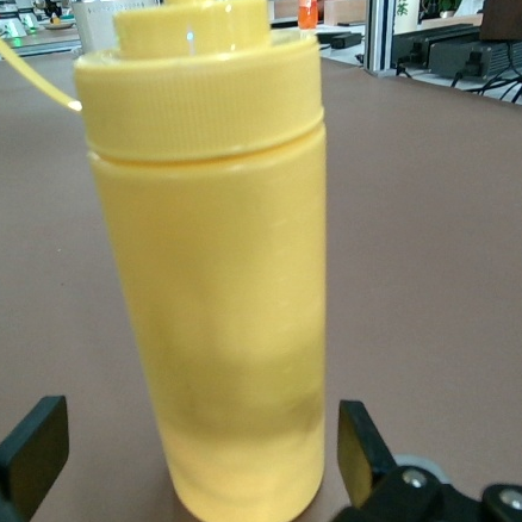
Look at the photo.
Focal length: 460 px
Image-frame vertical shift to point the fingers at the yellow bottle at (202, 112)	up
